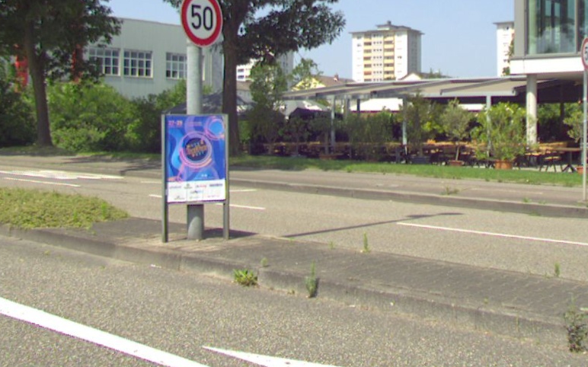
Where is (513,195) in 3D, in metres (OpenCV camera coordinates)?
(4.43, 0.23, 15.34)

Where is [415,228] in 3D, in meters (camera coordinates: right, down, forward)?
(1.73, 0.60, 10.88)

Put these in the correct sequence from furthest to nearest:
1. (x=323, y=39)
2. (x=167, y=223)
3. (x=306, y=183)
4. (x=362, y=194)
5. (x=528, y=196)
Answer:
(x=323, y=39)
(x=306, y=183)
(x=362, y=194)
(x=528, y=196)
(x=167, y=223)

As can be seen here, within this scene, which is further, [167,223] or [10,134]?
[10,134]

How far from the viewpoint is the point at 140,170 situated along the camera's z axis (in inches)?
924

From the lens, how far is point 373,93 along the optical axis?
101 feet

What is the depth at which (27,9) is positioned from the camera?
32037 mm

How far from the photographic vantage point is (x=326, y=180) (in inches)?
757

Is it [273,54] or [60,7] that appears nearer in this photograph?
[273,54]

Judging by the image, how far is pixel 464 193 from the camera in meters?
15.8

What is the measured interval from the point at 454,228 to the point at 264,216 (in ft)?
9.81

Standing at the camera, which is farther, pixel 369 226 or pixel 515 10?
pixel 515 10

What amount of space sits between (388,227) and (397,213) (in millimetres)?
2560

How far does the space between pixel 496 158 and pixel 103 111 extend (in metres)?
34.4

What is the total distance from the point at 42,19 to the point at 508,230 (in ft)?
84.4

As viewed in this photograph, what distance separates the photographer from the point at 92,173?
2329 centimetres

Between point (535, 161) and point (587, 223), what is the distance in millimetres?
14178

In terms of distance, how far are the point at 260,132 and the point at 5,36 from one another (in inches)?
474

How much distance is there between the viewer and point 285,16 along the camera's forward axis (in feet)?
78.5

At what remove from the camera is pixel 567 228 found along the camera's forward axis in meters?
11.5

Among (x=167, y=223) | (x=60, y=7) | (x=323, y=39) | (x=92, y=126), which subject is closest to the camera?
(x=167, y=223)

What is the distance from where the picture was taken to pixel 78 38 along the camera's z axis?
33.9 m

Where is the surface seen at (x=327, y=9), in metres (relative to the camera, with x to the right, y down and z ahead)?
(1.18, -5.79, 25.57)
